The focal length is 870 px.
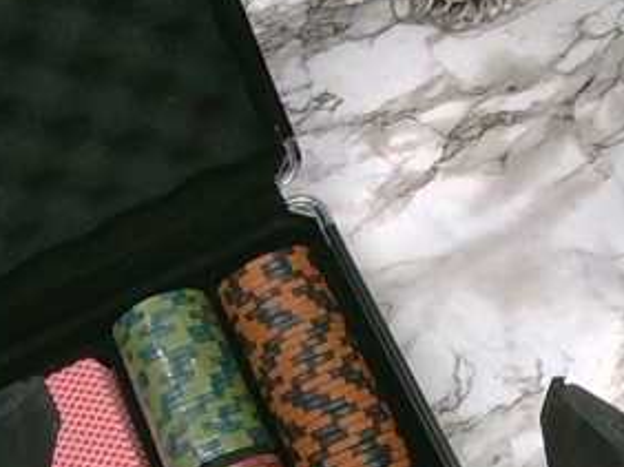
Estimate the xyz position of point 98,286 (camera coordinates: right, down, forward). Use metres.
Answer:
(-0.083, 0.021, 0.340)

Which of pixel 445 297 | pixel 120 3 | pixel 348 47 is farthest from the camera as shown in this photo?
pixel 348 47

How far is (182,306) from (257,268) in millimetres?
31

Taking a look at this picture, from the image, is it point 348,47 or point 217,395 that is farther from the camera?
point 348,47

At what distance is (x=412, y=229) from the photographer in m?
0.37

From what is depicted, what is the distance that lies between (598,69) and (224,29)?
178 mm

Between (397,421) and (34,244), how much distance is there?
157 mm

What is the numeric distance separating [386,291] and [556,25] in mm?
152

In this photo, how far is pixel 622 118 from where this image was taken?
0.38 m

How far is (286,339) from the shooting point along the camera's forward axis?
0.31 metres

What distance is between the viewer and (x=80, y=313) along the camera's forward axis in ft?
1.12

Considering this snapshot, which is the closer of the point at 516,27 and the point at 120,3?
the point at 120,3

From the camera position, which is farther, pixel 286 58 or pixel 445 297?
pixel 286 58

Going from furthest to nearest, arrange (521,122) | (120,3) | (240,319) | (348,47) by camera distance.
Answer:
(348,47) > (521,122) > (240,319) > (120,3)

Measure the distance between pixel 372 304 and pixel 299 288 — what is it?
2.9cm

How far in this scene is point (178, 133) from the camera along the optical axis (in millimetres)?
335

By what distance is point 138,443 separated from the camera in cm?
32.5

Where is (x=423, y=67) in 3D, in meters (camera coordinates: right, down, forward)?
(0.052, -0.076, 0.406)

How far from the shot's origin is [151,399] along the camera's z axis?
0.31 m

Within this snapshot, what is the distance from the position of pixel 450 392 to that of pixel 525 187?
0.10 meters

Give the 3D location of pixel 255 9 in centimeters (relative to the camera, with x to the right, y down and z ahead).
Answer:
(-2.7, -10.9, 43.4)

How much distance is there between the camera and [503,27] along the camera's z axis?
0.41 m

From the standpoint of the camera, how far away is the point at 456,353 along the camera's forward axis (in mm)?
347
